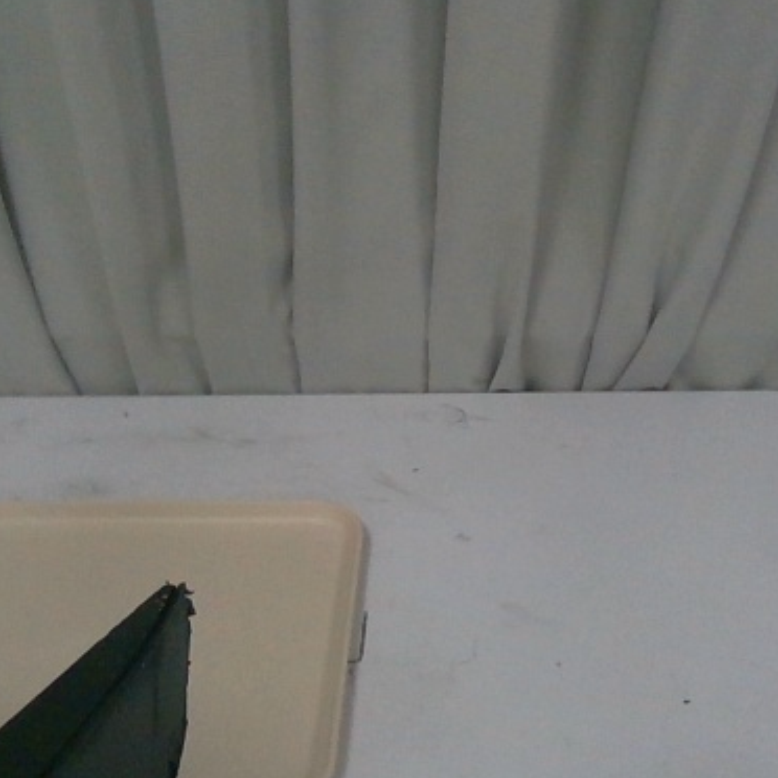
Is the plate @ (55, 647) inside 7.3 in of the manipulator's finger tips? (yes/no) no
